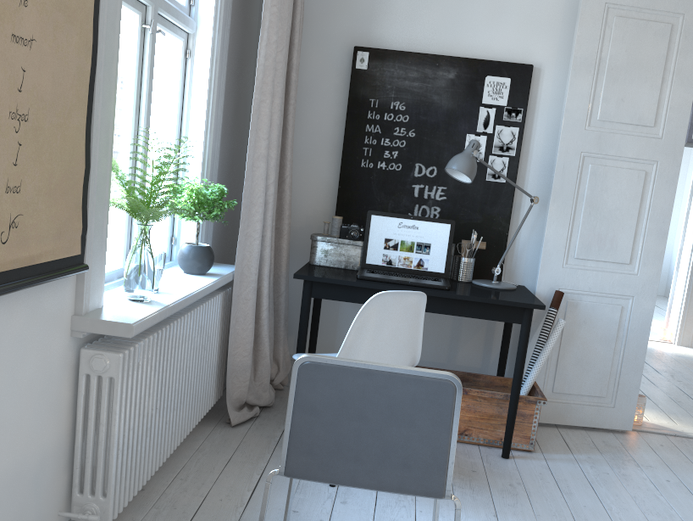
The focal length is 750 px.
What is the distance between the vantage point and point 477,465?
3.40 metres

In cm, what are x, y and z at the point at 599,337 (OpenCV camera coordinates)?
(137, 42, 405)

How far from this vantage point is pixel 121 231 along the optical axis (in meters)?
2.80

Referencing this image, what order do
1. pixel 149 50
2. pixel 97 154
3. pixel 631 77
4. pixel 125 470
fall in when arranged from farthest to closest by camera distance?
pixel 631 77
pixel 149 50
pixel 125 470
pixel 97 154

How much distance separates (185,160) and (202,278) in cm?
59

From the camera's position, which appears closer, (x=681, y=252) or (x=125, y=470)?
(x=125, y=470)

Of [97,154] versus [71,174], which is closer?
[71,174]

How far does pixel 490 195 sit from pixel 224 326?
160 cm

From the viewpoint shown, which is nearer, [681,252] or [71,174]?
[71,174]

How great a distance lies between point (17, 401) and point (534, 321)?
9.20ft

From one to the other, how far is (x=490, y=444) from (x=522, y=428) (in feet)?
0.57

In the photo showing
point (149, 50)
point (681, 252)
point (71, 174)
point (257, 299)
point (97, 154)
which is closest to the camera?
point (71, 174)

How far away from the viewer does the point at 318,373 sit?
1852 millimetres

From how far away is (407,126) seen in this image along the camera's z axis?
13.4 ft

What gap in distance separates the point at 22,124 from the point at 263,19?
1.72 meters

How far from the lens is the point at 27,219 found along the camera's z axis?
1786 millimetres

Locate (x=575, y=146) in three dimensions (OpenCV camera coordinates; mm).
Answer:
(1182, -586, 3908)

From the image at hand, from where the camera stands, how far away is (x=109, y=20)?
2.16 meters

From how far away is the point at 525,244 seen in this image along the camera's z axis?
4145 mm

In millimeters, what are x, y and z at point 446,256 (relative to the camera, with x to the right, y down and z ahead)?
(507, -18, 3800)

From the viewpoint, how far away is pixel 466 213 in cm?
409

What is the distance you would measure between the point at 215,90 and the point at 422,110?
121 cm

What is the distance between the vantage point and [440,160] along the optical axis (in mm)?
4079
